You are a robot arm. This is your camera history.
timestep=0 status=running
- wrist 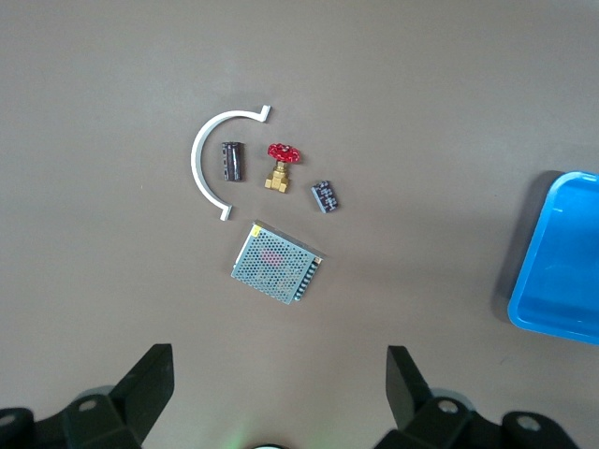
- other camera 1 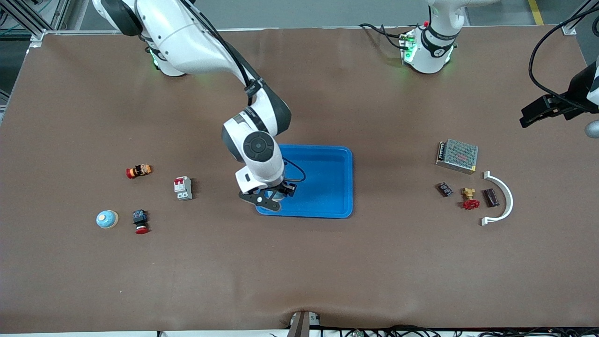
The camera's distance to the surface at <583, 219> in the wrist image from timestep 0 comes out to 58 centimeters.
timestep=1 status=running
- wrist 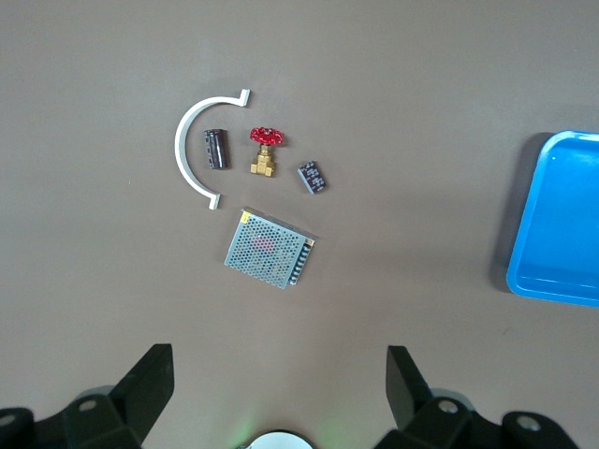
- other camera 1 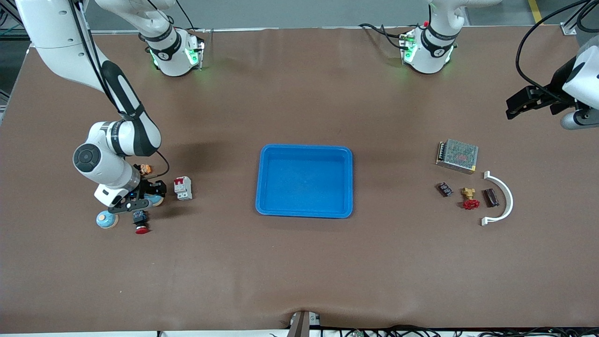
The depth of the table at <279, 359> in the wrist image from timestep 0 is 67 centimeters.
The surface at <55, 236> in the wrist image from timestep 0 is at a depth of 65 centimeters.
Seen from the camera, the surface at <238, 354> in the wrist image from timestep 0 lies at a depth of 68 centimeters.
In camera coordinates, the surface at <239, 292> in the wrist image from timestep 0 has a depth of 65 centimeters.
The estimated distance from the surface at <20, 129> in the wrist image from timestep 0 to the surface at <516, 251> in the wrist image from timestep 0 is 87 centimeters.
